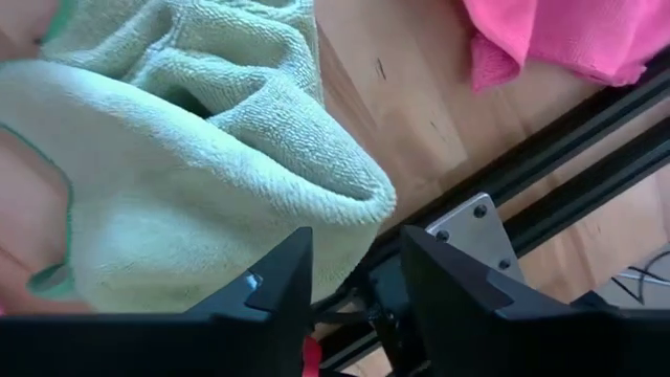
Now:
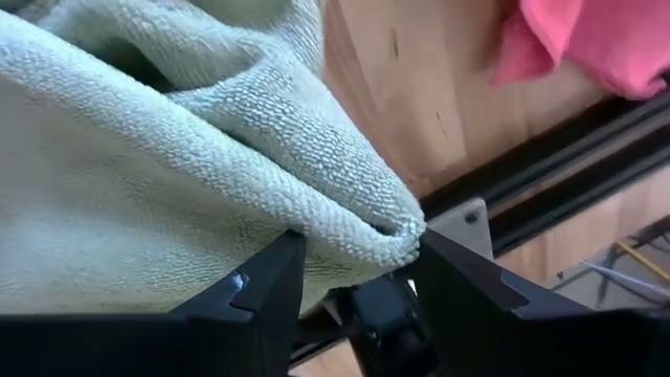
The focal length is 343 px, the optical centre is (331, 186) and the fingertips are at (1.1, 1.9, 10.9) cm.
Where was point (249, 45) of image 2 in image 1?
[258, 76]
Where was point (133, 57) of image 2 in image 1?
[185, 95]
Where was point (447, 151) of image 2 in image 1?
[449, 156]
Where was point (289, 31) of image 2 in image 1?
[290, 66]
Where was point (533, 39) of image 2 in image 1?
[497, 47]
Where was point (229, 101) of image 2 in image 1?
[243, 111]
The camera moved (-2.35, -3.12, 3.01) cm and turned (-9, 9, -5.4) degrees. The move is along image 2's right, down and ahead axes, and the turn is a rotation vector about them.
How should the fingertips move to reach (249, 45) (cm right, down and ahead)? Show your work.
Same point in image 1: (258, 76)
Lens distortion: small
Without the rotation = (258, 76) rotated by (9, -9, 5.4) degrees = (207, -4)
Disparity in y = -4 − 45 = -49 px
Pixels from centre = -4 − 186 = -190 px
Depth = (focal length × move down − pixels from centre × move ahead) / disparity = (343 × (-3.12) − (-190) × 3.01) / (-49) = (-1070.16 − (-571.9)) / (-49) = -498.26 / (-49) = 10.2 cm
Right of the camera = (x − centre x) × depth / focal length = (249 − 331) × 10.2 / 343 = -2.4 cm
Down from the camera = (y − centre y) × depth / focal length = (45 − 186) × 10.2 / 343 = -4.2 cm
From the fingertips = (right, down, depth) − fingertips = (-2.4, -4.2, 10.2) − (1.1, 1.9, 10.9) = (-3.5, -6.1, -0.7) cm
Between the fingers? no
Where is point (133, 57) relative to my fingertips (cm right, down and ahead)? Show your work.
Same point in image 1: (185, 95)
Lens distortion: small
Without the rotation = (185, 95) rotated by (9, -9, 5.4) degrees = (118, 5)
Disparity in y = 5 − 57 = -52 px
Pixels from centre = 5 − 186 = -181 px
Depth = (focal length × move down − pixels from centre × move ahead) / disparity = (343 × (-3.12) − (-181) × 3.01) / (-52) = (-1070.16 − (-544.81)) / (-52) = -525.35 / (-52) = 10.1 cm
Right of the camera = (x − centre x) × depth / focal length = (133 − 331) × 10.1 / 343 = -5.8 cm
Down from the camera = (y − centre y) × depth / focal length = (57 − 186) × 10.1 / 343 = -3.8 cm
From the fingertips = (right, down, depth) − fingertips = (-5.8, -3.8, 10.1) − (1.1, 1.9, 10.9) = (-6.9, -5.7, -0.8) cm
Between the fingers? no
